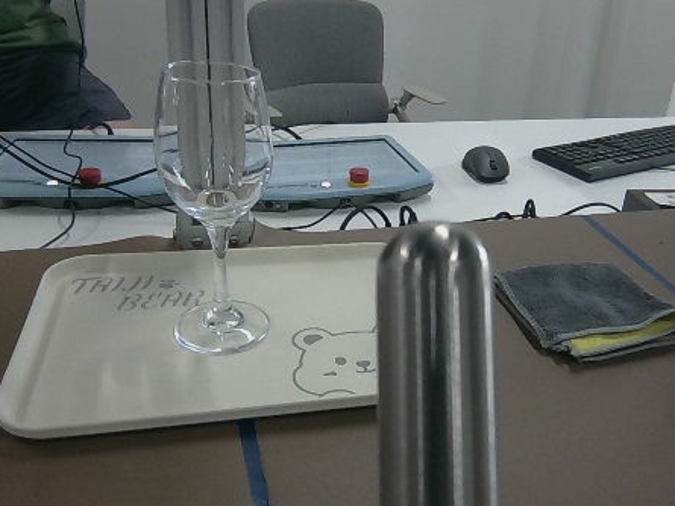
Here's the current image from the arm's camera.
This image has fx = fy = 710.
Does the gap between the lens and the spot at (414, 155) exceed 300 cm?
Nope.
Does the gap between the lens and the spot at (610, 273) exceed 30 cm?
Yep.
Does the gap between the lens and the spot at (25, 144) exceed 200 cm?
Nope.
